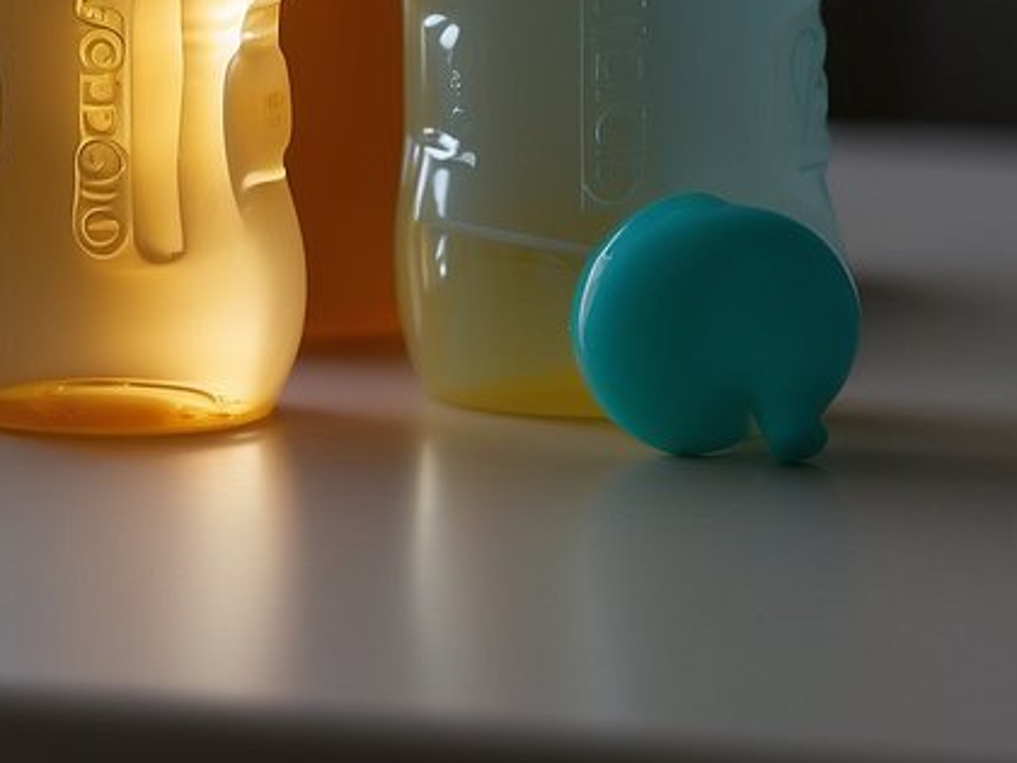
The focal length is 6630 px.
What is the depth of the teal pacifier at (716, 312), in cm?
96.1
